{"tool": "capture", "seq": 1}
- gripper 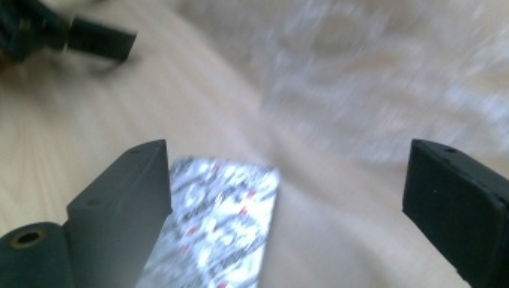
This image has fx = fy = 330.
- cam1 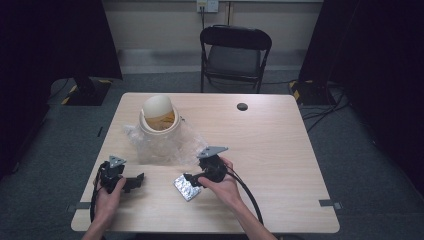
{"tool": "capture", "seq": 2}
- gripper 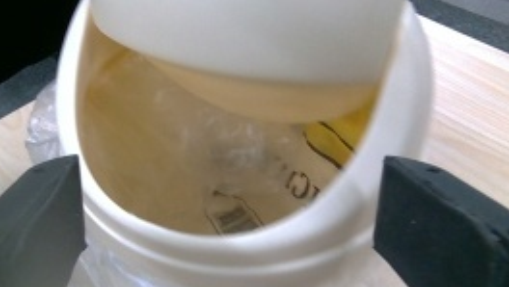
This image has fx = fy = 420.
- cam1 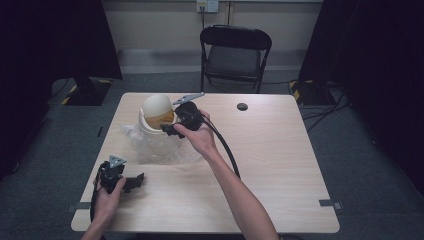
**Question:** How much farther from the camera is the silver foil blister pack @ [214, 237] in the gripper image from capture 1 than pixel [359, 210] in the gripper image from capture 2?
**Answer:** 57 mm

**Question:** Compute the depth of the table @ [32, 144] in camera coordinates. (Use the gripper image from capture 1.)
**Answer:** 207 mm

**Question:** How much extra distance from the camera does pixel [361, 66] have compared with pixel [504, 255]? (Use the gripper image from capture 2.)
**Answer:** 43 mm

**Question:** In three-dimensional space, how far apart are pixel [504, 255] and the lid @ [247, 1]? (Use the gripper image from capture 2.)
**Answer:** 72 mm

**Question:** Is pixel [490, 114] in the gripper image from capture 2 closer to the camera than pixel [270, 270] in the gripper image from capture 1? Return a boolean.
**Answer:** False

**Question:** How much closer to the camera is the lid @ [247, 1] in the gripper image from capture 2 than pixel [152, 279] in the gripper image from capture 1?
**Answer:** 45 mm

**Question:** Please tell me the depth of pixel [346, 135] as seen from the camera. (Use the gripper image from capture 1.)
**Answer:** 174 mm

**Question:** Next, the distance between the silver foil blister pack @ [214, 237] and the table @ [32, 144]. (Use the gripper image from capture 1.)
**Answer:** 141 mm

